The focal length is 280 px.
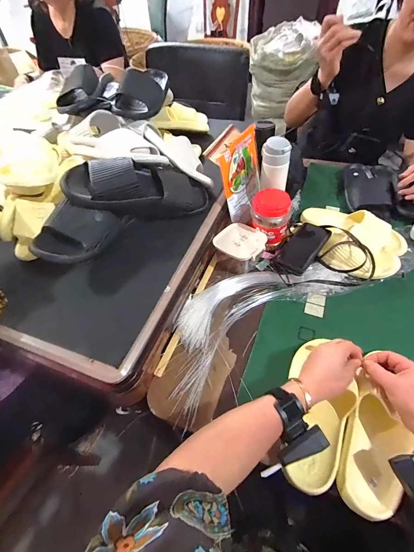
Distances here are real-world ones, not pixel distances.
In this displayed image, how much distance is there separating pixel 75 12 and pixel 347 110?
3.858ft

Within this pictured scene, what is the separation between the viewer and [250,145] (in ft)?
2.33

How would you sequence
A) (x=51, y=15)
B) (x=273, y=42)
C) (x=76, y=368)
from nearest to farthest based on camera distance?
(x=76, y=368), (x=51, y=15), (x=273, y=42)

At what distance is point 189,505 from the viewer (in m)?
0.28

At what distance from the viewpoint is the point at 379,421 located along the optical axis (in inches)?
18.09

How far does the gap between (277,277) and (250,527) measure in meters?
0.46

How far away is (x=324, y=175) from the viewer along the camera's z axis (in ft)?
3.03

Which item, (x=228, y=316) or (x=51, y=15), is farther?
(x=51, y=15)

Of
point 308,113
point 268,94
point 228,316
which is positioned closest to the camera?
point 228,316

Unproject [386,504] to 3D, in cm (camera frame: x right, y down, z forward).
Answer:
(24.6, 31.3, 37.9)

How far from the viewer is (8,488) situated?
2.351ft

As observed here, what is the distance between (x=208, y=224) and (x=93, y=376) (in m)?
0.40

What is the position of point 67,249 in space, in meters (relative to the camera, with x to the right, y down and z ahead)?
(-0.255, -0.048, 0.505)

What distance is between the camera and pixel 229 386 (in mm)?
511

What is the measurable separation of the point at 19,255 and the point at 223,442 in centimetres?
53.6

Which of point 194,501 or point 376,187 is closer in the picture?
point 194,501

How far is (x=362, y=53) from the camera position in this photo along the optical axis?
0.90 m

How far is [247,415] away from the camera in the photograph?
37.7 centimetres

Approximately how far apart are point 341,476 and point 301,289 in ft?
1.13

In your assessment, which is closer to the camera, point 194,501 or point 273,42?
point 194,501

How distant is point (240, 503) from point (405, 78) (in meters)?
1.26

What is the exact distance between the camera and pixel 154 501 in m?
0.27

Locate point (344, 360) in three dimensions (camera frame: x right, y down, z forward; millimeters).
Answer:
(217, 133, 438)
